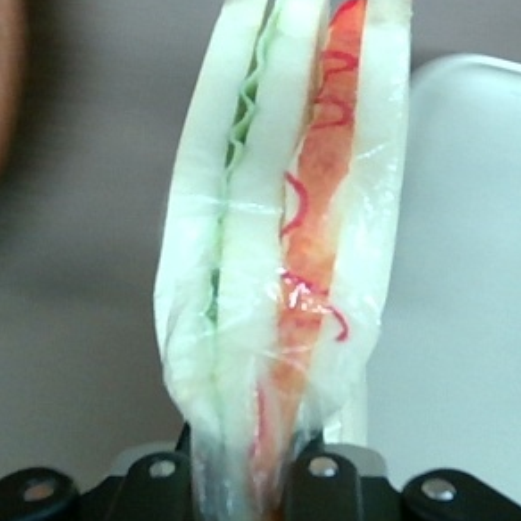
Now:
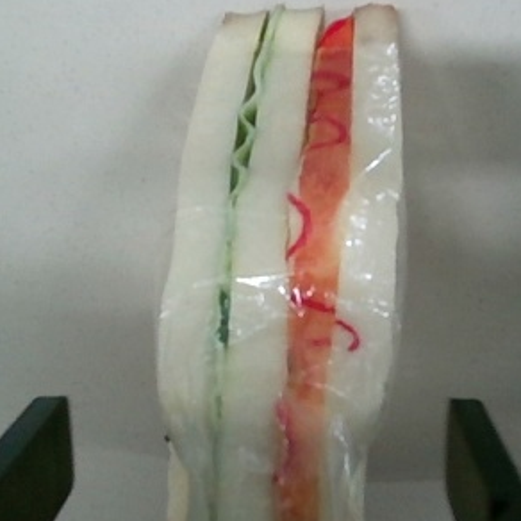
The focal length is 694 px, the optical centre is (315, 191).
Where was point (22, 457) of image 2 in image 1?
on the gripper
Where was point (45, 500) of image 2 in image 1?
on the gripper
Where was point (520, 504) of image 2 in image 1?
on the gripper
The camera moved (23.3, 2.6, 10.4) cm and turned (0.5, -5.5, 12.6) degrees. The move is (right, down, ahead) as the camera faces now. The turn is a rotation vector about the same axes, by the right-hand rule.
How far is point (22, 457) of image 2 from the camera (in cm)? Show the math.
Same point in image 1: it moves with the camera, so can't triangulate
Estimated depth ≈ 12.4 cm
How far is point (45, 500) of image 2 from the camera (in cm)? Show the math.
Same point in image 1: it moves with the camera, so can't triangulate
Estimated depth ≈ 13.5 cm
